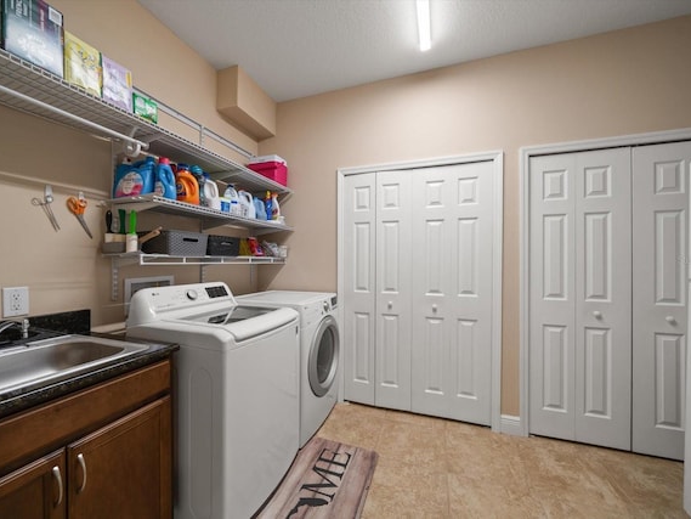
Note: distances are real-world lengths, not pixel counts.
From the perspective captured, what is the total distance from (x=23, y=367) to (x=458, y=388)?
2522 millimetres

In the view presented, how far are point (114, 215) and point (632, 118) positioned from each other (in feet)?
10.6

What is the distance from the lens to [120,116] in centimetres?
135

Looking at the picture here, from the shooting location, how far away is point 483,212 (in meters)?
2.29

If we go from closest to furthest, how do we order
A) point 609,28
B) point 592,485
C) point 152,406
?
point 152,406, point 592,485, point 609,28

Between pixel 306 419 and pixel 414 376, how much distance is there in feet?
3.14

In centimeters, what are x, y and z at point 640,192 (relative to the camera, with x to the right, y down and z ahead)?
(189, -43, 200)

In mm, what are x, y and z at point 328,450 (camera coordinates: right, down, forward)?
(-118, 1248, 1950)

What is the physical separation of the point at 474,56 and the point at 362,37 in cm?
88

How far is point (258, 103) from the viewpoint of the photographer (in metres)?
2.57

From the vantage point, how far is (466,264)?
233cm

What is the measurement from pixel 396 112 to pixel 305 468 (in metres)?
2.67

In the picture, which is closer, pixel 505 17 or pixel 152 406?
pixel 152 406

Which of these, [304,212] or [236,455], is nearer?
[236,455]

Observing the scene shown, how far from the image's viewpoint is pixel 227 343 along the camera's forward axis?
1.21 m

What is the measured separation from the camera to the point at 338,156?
2677 millimetres

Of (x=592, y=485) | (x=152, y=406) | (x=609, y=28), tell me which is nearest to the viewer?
(x=152, y=406)

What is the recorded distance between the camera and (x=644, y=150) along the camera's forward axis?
200 cm

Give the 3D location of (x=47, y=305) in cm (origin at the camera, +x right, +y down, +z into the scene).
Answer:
(-138, 21, 133)

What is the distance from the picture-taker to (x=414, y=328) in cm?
245

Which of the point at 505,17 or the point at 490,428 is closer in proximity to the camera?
the point at 505,17

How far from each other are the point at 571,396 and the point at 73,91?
3240 mm

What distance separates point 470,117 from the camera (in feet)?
7.66
